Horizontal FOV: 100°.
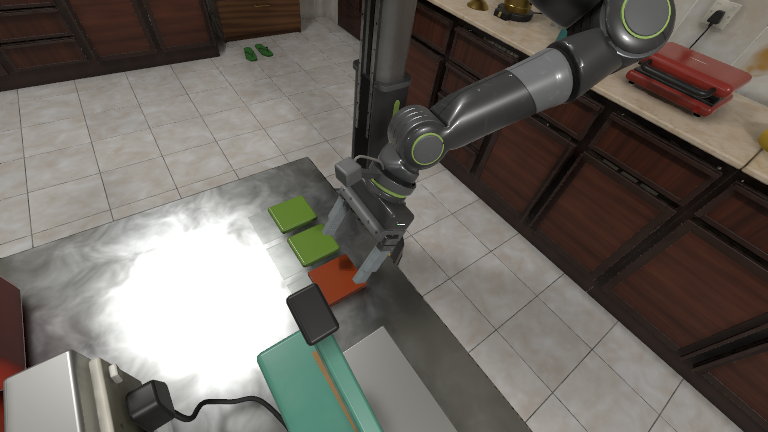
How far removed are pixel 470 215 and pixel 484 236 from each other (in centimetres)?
15.4

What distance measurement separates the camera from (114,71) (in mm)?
2359

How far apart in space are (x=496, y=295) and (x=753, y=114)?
3.790ft

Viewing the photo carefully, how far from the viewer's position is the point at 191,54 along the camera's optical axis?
2.57 metres

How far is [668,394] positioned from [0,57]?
3.94 m

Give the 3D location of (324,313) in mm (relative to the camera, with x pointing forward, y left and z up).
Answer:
(330, 60, -98)

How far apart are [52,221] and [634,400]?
104.66 inches

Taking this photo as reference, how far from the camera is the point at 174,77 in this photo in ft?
7.95

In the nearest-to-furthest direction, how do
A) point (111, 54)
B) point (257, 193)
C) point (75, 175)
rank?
1. point (257, 193)
2. point (75, 175)
3. point (111, 54)

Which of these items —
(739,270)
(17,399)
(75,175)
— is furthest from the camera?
(75,175)

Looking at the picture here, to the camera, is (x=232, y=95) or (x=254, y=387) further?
(x=232, y=95)

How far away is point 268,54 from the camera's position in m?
2.79

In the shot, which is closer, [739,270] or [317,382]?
[317,382]

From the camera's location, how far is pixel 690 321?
4.153ft

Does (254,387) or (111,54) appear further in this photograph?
(111,54)

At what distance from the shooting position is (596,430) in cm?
122.2

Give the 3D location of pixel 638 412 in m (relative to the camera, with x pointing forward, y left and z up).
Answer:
(1.281, -0.996, -0.769)

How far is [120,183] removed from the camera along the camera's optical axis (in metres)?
1.72

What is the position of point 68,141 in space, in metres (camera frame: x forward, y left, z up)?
(1.875, 1.809, 0.427)

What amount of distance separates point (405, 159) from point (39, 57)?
2929mm

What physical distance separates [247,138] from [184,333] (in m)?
1.82

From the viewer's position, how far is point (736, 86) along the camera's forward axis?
1.04 metres

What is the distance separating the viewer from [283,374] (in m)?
0.41
